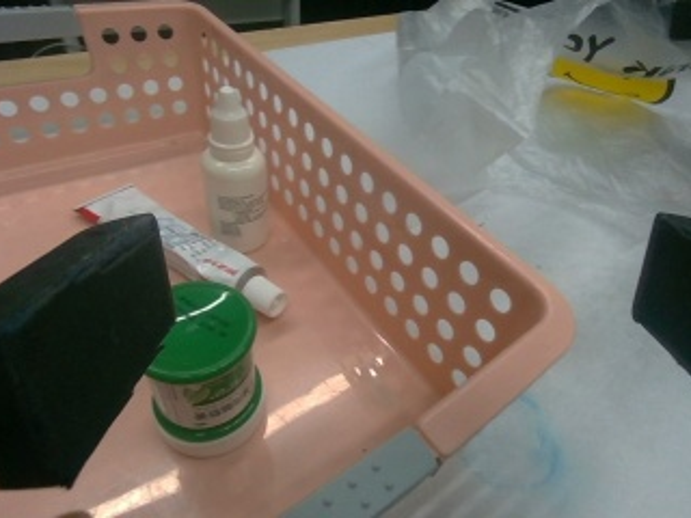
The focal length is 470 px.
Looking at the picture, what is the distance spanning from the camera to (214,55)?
27.9cm

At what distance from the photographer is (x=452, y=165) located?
33.4 cm

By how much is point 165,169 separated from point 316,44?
248 mm

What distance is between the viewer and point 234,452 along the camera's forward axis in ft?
0.59

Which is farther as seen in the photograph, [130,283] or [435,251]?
[435,251]

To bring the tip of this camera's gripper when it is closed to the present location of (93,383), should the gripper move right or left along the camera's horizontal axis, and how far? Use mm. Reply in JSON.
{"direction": "left", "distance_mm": 48}

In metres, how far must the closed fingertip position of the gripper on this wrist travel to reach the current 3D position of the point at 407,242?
0.08

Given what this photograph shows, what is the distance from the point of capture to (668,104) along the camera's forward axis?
0.45 meters

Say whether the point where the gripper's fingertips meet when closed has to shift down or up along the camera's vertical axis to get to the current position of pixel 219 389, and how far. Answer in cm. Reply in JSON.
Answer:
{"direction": "down", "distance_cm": 4.6}

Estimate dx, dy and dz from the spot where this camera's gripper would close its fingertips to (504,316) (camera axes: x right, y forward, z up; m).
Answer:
(0.040, 0.046, -0.024)

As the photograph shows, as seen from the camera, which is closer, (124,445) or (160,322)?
(160,322)

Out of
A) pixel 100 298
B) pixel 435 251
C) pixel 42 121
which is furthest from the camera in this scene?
pixel 42 121

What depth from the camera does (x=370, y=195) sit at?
0.639 feet

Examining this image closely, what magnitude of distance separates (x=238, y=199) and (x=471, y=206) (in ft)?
0.50

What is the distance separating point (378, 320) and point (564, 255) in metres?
0.13

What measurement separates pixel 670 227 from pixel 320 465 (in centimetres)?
14.8

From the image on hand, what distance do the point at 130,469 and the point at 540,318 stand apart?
0.15m

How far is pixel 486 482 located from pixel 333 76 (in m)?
0.35

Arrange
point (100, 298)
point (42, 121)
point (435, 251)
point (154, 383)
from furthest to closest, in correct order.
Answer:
point (42, 121) > point (435, 251) > point (154, 383) > point (100, 298)

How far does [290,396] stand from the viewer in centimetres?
19.7

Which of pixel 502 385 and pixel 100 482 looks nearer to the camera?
pixel 502 385

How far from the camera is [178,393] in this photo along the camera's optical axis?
150mm

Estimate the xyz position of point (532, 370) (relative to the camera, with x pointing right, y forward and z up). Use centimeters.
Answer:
(4.9, 11.9, -2.9)

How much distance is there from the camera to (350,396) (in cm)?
19.9

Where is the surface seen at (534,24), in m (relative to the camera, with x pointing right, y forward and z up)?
(0.123, 0.295, 0.153)

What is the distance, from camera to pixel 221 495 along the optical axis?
16.8cm

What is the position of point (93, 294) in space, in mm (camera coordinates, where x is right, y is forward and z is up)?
(-35, 68, -5)
